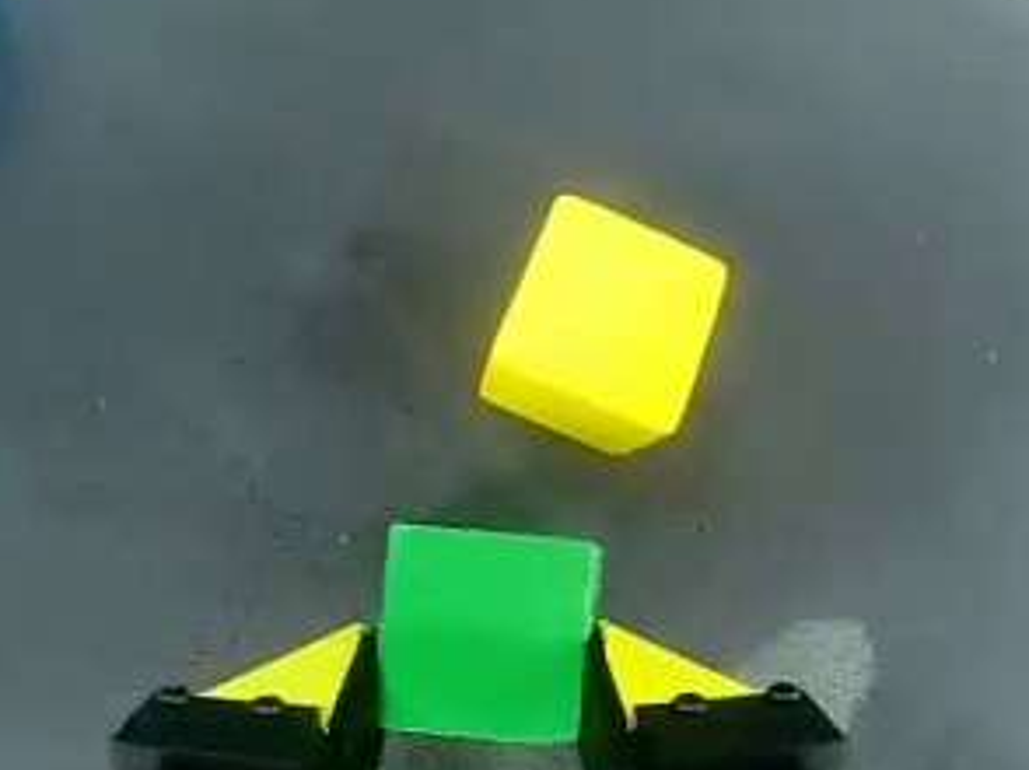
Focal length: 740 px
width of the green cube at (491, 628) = 30 millimetres
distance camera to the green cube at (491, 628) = 99 millimetres
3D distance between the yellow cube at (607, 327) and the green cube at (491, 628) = 46 millimetres
